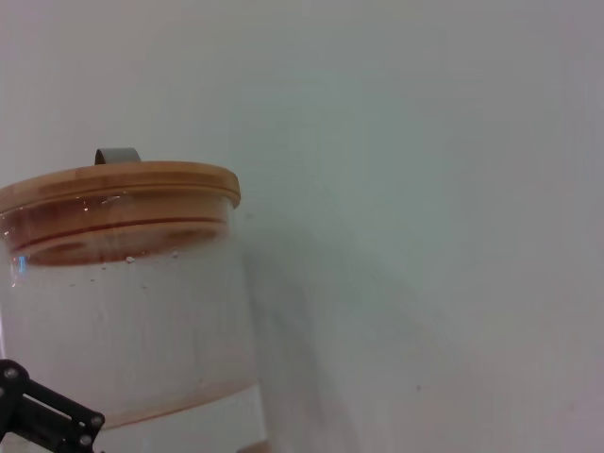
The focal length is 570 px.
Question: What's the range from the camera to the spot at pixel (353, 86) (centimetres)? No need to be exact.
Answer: Approx. 45 centimetres.

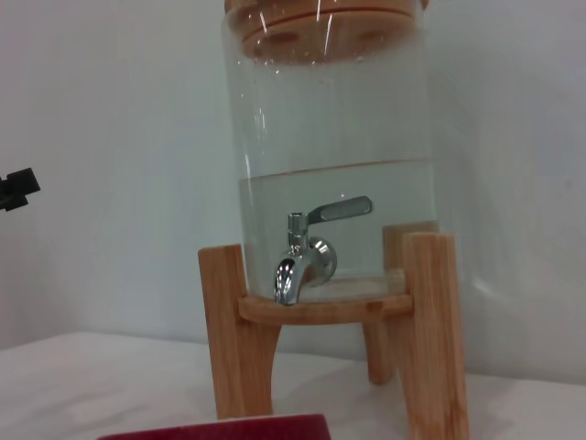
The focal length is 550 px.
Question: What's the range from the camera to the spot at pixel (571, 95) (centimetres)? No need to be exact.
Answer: Approx. 44 centimetres.

